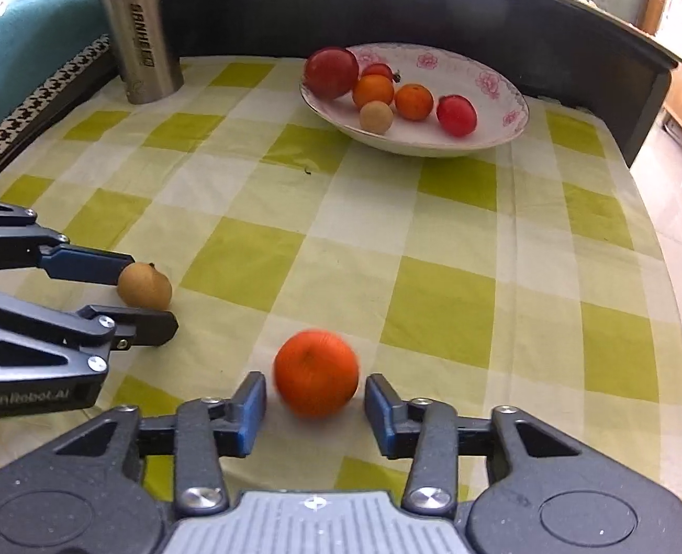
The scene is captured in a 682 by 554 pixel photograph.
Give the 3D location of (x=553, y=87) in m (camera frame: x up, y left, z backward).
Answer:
(0.199, -0.225, -0.329)

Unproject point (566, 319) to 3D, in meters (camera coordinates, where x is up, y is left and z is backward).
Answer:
(-0.023, -0.127, -0.191)

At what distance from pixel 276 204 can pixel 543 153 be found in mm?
223

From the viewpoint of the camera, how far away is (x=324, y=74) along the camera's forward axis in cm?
26.9

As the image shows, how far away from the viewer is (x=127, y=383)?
16.5 cm

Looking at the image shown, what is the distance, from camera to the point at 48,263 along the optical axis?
14.5 centimetres

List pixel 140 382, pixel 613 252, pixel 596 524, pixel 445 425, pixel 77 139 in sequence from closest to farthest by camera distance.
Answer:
pixel 596 524
pixel 445 425
pixel 140 382
pixel 613 252
pixel 77 139

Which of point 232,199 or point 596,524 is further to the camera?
point 232,199

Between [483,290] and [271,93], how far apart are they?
0.262 m

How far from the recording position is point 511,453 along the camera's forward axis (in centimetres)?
6.8

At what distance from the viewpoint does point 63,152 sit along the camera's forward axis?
0.281 metres

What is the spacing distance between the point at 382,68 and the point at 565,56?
19.6 cm

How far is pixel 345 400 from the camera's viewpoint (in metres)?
0.135

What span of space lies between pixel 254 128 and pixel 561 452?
0.301m

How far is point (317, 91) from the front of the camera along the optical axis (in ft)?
0.910

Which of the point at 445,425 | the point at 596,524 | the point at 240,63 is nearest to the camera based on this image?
the point at 596,524

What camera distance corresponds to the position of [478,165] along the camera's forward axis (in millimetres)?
271

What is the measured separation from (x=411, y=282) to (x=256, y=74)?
29.0 cm

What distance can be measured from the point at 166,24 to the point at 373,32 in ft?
0.673

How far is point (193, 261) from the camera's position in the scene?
0.212m

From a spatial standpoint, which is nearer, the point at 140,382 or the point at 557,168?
the point at 140,382

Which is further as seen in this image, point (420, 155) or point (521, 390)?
point (420, 155)

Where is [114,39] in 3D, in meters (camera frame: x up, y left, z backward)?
(0.232, 0.210, -0.275)
